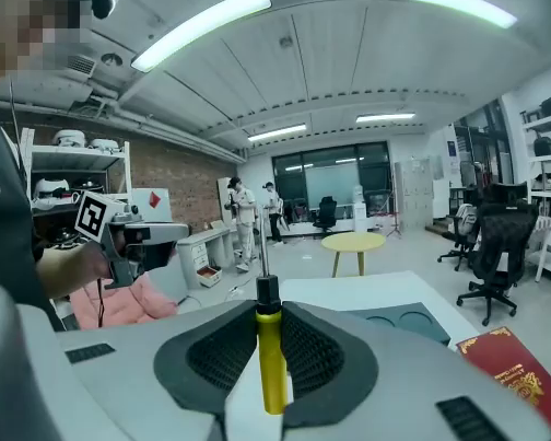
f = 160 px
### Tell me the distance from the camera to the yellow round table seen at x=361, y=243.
approximately 1.39 m

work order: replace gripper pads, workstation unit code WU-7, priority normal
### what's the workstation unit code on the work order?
WU-7

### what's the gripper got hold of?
a screwdriver with a yellow and black handle

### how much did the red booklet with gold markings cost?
i can't tell its price from the photo.

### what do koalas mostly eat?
koalas mostly eat eucalyptus leaves.

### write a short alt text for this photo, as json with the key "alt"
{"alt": "wide-angle gripper view of a bright workspace with shelves, office chairs and people in the background"}

